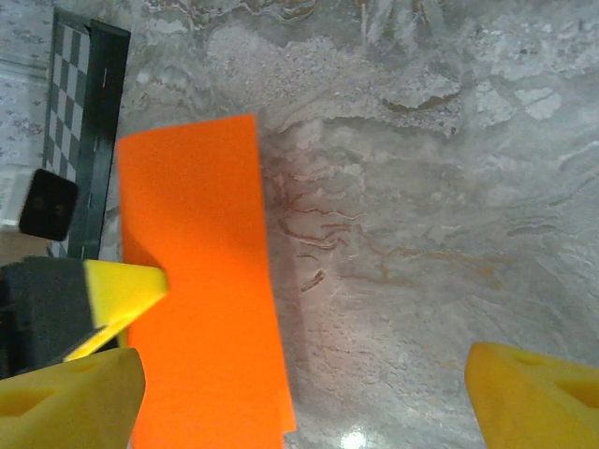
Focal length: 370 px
Measured from the camera, is the spot at pixel (401, 382) farther than the spot at pixel (305, 242)? (yes/no)

no

How much distance separates the camera from the sheet at (201, 281)?

204mm

Answer this for the image: the spot at pixel (562, 275) closer to the camera than the spot at pixel (87, 165)? (yes/no)

yes

When you look at this photo, can you tell me which of the two, the spot at pixel (490, 289) or the spot at pixel (366, 418), is positioned farther away from the camera that took it?

the spot at pixel (366, 418)

Give me the range from the camera to the spot at pixel (305, 135).

231mm

